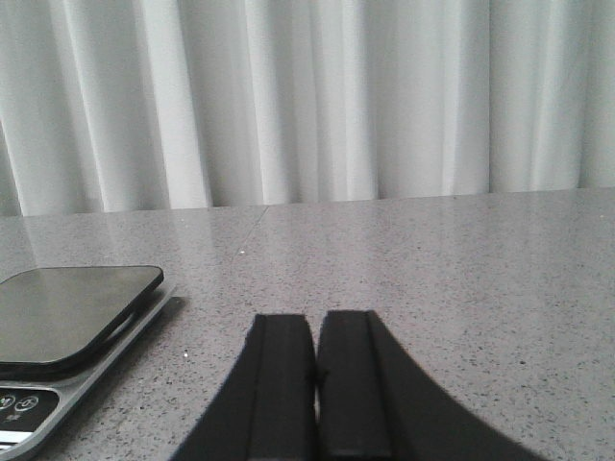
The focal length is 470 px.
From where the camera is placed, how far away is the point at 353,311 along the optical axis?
0.358 ft

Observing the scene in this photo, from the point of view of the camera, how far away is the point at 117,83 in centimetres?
71.3

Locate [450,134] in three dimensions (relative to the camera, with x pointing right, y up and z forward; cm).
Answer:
(20.8, 12.1, 67.8)

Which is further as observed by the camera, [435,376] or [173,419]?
[435,376]

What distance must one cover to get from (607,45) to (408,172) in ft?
0.99

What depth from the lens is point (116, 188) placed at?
0.75m

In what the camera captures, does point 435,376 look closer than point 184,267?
Yes

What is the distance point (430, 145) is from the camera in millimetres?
697

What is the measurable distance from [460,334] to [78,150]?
67.1cm

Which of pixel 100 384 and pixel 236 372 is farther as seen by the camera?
pixel 100 384

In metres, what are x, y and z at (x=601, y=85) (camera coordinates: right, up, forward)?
(0.402, 0.181, 0.646)

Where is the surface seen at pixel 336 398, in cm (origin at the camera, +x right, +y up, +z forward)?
(0.5, -2.9, 7.8)

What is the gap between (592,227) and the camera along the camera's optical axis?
0.54 metres

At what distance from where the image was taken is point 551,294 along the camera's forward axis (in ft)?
1.28

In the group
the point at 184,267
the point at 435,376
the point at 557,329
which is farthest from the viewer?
the point at 184,267

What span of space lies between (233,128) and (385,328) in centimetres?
66.0

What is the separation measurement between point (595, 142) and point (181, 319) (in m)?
0.61

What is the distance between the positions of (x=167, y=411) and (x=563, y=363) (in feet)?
0.81

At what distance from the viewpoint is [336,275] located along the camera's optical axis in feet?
1.50

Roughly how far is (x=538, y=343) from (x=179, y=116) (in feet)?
1.86

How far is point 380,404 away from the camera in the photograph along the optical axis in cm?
7.6

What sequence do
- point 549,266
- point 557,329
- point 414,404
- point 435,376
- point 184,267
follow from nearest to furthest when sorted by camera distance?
point 414,404 < point 435,376 < point 557,329 < point 549,266 < point 184,267

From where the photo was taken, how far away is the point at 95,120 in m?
0.71
